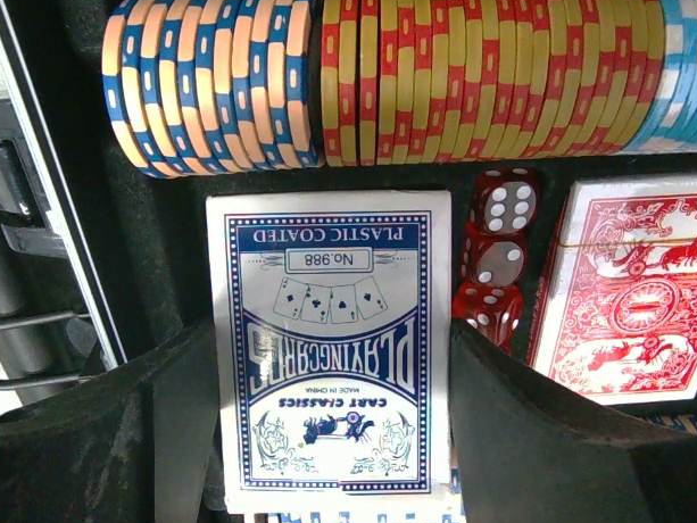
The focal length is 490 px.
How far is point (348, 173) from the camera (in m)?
0.128
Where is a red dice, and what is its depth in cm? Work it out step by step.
Location: (504, 196)
Endpoints: (471, 201), (537, 201)
Size in pixels = 537 - 471 = 66 px
True size ≈ 1.8 cm
Depth = focal length × true size / size in pixels = 490 × 1.8 / 66 = 13.4 cm
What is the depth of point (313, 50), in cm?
9.8
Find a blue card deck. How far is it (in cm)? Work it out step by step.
Location: (330, 259)
Endpoints: (328, 192), (337, 507)
Size in pixels = √((337 - 328)² + (507 - 192)²) = 315 px
True size ≈ 8.9 cm
Depth = focal length × true size / size in pixels = 490 × 8.9 / 315 = 13.8 cm
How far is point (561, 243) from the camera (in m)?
0.146
